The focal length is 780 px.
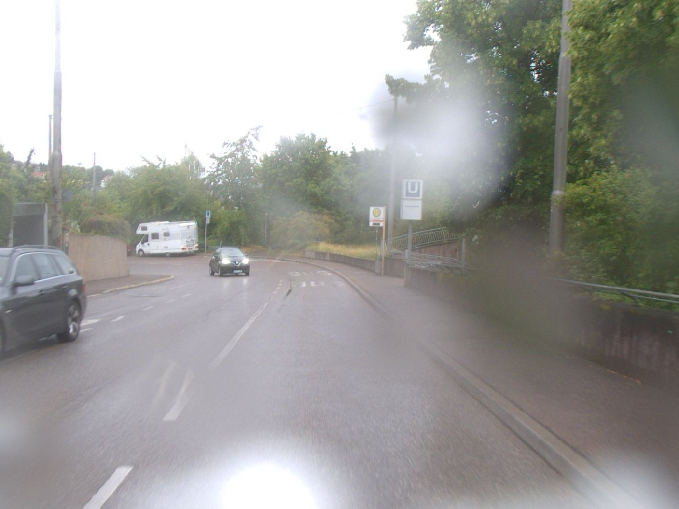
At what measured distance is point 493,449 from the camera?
20.5 ft

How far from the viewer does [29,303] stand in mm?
10774

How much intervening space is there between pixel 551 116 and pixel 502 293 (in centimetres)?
413

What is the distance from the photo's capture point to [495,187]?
58.8ft

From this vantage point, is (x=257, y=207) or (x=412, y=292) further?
(x=257, y=207)

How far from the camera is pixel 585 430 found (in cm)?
633

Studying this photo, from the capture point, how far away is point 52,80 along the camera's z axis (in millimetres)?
25828

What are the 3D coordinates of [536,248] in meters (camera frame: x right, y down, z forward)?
(4.71, -0.15, 18.57)

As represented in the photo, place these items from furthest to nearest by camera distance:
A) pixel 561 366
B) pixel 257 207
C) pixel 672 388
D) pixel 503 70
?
pixel 257 207, pixel 503 70, pixel 561 366, pixel 672 388

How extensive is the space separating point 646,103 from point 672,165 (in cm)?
201

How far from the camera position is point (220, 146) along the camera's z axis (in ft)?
248

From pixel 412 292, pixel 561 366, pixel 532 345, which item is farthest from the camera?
pixel 412 292

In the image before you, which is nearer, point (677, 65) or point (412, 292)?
point (677, 65)

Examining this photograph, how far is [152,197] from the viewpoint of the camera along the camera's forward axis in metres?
76.1

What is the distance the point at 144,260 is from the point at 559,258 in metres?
60.0

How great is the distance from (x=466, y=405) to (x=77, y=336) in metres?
7.28

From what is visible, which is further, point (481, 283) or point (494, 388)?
point (481, 283)

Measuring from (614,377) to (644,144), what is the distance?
146 inches

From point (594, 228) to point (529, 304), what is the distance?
10.2 ft

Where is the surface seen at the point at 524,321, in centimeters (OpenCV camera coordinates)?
(326, 111, 1373)

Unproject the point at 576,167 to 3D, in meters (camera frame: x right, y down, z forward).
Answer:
(4.95, -1.73, 16.20)

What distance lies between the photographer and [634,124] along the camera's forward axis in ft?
37.7

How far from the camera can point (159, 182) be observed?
7652 cm
